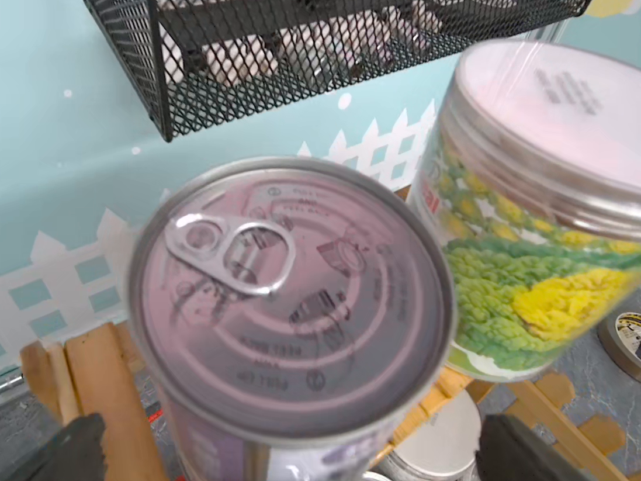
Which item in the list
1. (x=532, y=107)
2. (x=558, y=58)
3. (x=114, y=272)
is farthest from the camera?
(x=114, y=272)

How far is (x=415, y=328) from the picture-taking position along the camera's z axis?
86mm

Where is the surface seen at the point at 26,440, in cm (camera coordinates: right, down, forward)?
(-28.7, 18.1, 36.4)

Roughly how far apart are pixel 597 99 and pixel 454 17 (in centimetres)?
17.5

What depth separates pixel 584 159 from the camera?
0.347ft

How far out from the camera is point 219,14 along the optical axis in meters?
0.207

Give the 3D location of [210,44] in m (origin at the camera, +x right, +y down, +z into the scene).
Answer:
(-0.058, -0.096, 0.195)

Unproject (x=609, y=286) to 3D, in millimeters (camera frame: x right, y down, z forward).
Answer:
(86, 13, 128)

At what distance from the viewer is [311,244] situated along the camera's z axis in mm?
96

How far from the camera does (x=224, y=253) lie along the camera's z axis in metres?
0.090

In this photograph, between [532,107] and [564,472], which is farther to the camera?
[532,107]

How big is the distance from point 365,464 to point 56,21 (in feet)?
1.038

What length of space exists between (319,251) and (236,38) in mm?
157

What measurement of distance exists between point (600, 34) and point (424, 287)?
721mm

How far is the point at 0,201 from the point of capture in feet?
0.981

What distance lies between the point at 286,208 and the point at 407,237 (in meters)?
0.031

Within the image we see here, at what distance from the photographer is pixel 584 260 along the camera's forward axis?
120 mm

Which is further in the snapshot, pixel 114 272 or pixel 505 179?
pixel 114 272

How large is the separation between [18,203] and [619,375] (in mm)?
680

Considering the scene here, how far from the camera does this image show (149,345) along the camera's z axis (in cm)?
7.5

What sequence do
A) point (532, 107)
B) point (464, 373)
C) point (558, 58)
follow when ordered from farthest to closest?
point (464, 373) > point (558, 58) > point (532, 107)

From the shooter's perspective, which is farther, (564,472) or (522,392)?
(522,392)

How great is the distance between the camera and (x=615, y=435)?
0.968ft
